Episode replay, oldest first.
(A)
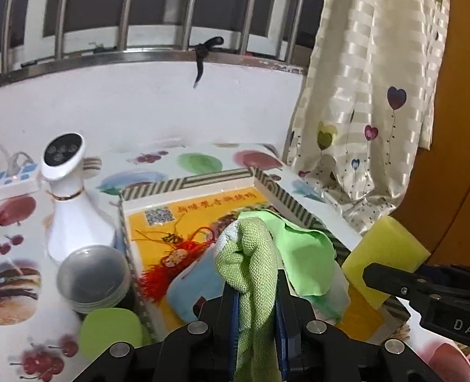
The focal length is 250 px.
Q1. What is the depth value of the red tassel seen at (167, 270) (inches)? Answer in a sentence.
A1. I'd estimate 9.9 in.

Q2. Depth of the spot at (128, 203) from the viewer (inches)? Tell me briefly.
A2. Close to 13.5 in.

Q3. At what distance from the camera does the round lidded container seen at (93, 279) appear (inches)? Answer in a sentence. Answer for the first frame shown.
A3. I'd estimate 7.1 in.

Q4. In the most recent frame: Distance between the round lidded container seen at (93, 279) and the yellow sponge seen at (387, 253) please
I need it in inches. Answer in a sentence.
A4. That's roughly 9.1 in.

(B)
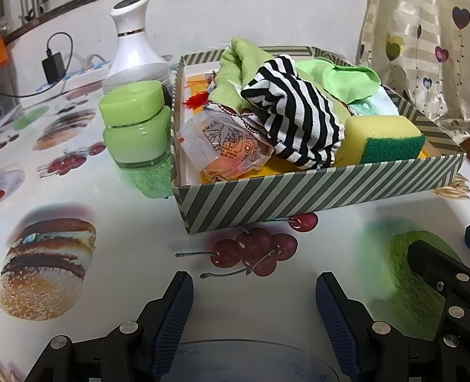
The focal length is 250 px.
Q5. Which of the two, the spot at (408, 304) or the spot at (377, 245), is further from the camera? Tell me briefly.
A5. Probably the spot at (377, 245).

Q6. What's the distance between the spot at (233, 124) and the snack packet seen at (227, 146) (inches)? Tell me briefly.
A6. 0.6 in

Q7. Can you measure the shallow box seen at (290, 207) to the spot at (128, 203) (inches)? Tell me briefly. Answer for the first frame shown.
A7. About 9.2 in, straight-line.

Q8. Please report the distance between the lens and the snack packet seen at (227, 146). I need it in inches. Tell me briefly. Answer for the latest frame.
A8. 6.0 in.

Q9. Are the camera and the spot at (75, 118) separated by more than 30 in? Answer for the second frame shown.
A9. no

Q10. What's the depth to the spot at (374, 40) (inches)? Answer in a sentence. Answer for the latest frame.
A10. It's 21.4 in away.

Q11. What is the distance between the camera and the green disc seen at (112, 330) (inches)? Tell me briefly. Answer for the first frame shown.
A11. Around 5.6 in.

